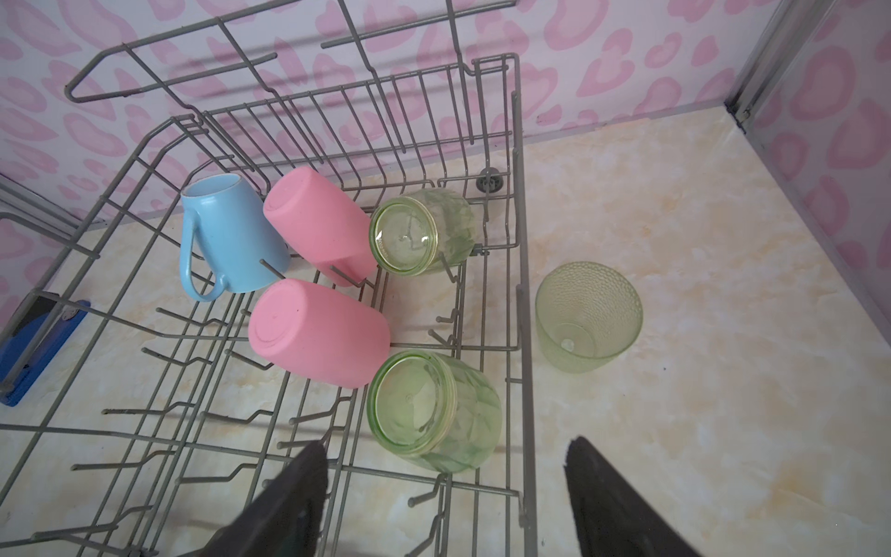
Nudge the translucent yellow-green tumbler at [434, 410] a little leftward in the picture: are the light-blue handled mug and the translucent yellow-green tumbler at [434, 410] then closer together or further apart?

closer together

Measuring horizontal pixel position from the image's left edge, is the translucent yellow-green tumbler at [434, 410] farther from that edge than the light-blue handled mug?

yes

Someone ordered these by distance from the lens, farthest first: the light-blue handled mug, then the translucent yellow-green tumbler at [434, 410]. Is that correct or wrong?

correct

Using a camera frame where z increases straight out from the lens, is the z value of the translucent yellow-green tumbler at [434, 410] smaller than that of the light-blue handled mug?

yes

